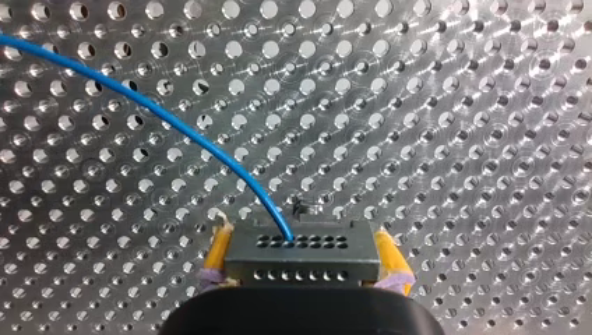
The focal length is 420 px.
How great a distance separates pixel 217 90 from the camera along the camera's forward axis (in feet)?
0.796

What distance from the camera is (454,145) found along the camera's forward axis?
256mm

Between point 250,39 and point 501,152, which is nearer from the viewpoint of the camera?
point 250,39

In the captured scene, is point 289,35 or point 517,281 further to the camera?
point 517,281

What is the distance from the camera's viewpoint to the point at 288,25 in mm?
229

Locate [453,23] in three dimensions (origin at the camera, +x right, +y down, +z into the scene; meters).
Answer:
(0.084, -0.085, 0.230)

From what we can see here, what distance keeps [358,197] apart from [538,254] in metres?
0.131

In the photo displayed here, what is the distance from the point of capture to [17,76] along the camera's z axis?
0.238 meters

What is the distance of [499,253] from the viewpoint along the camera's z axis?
286 mm

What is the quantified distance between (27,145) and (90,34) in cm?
8.1

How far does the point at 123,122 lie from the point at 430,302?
238 millimetres

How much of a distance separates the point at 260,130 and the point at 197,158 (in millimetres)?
43

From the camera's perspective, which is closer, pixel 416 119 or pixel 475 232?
pixel 416 119

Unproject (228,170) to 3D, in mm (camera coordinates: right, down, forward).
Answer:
(-44, -5, 266)

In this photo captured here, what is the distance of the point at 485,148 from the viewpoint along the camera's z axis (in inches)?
10.13

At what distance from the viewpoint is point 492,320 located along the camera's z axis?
0.308 m

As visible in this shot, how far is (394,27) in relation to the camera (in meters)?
0.230
